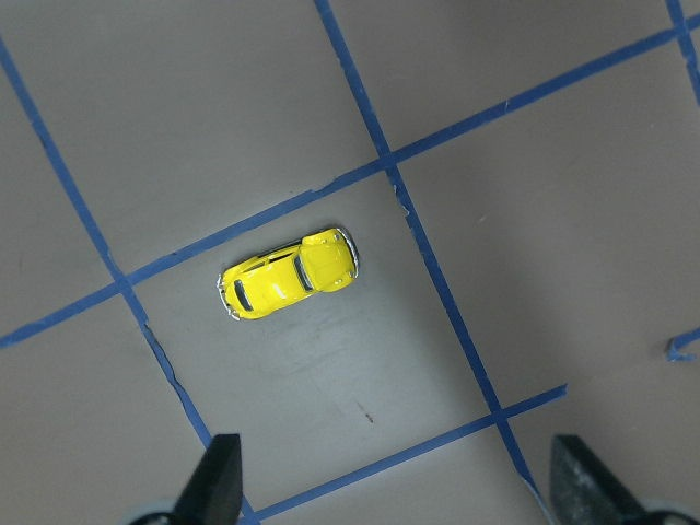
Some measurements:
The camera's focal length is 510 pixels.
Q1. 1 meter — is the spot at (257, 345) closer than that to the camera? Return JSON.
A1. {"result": true}

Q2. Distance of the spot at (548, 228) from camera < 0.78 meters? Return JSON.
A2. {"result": true}

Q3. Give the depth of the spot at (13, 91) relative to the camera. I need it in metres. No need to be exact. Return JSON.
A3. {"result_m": 0.40}

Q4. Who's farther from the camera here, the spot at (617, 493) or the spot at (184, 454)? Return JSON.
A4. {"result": "spot at (184, 454)"}

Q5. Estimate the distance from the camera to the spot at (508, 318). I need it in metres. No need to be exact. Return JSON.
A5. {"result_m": 0.43}

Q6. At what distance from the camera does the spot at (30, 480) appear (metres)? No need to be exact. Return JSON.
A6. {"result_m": 0.46}

